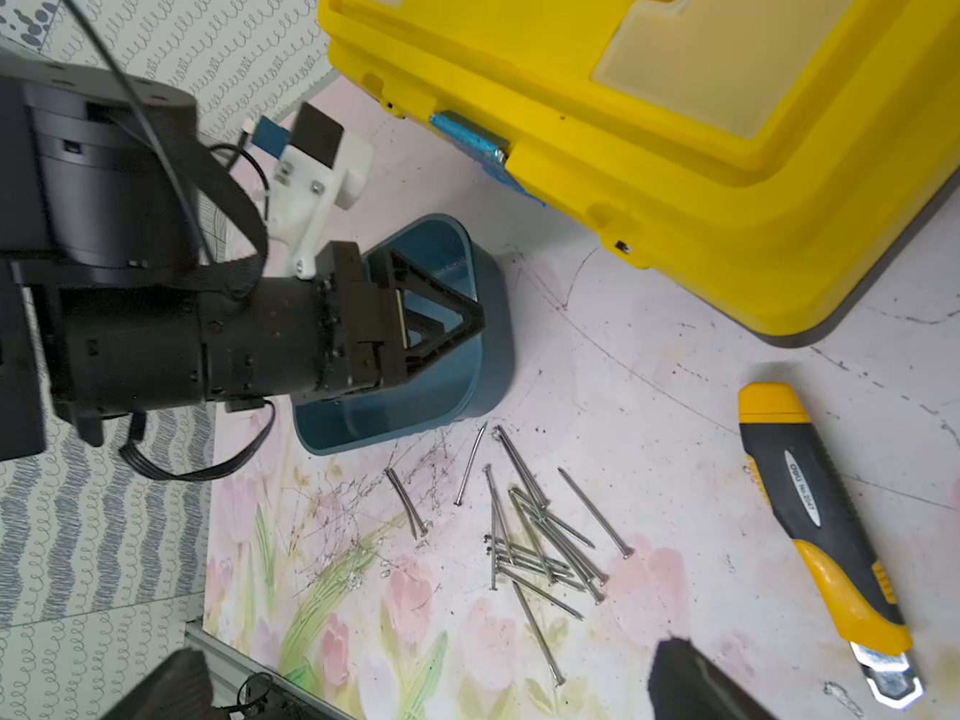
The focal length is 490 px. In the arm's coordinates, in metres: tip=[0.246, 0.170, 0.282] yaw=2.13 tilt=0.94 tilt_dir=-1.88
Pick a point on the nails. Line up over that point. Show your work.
Nails: at (535, 541)
Where the gripper would land: (727, 558)
Gap right in the image ≈ -0.130 m
Gap up in the image ≈ 0.001 m
Image right, in the arm's axes = (cos(yaw), sin(yaw)) = (cos(2.13), sin(2.13)) = (-0.531, 0.848)
Image up, in the arm's axes = (-sin(yaw), cos(yaw)) = (-0.848, -0.531)
Move = gap right · image right + gap up · image up = -0.130 · (-0.531, 0.848) + 0.001 · (-0.848, -0.531) = (0.068, -0.111) m
Goal = tip + move = (0.246, 0.170) + (0.068, -0.111) = (0.314, 0.059) m
Length of the move = √(0.068² + (-0.111)²) = 0.130 m
Lined up before the move (within 0.02 m)? 0.130 ≥ 0.02, so no
